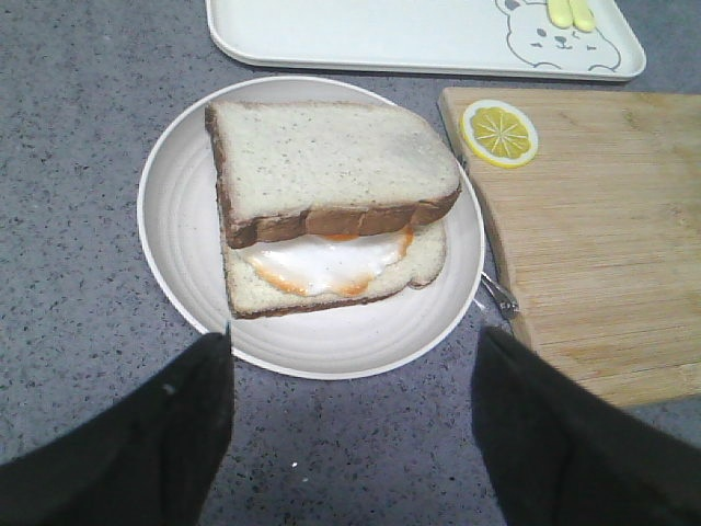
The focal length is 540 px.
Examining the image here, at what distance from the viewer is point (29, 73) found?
13.14 inches

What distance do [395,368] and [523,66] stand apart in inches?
11.64

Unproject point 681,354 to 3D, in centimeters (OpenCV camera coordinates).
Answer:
(20.4, 7.1, 33.4)

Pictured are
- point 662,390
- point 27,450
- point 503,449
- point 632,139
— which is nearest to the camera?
point 503,449

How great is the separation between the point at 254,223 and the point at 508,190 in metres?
0.186

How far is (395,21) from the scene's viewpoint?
0.445 metres

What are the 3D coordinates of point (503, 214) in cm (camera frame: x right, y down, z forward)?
(10.0, -1.6, 35.4)

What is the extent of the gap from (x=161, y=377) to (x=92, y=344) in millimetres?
203

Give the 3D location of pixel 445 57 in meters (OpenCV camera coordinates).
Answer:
(0.076, -0.147, 0.437)

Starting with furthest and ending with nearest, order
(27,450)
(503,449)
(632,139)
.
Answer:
(632,139)
(27,450)
(503,449)

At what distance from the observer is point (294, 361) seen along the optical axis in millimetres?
272

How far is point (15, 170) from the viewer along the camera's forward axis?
30.0 centimetres

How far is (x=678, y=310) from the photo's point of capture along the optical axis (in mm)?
350

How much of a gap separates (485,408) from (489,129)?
0.307 metres

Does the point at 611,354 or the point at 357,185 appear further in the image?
the point at 611,354

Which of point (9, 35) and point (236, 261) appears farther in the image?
point (9, 35)

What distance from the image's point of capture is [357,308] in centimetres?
30.7

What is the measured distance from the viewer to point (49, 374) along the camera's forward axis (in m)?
0.254

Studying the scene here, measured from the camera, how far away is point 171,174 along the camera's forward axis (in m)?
0.307

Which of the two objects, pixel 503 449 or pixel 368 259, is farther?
pixel 368 259

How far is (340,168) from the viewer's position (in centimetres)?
29.5

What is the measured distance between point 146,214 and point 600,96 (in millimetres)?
361
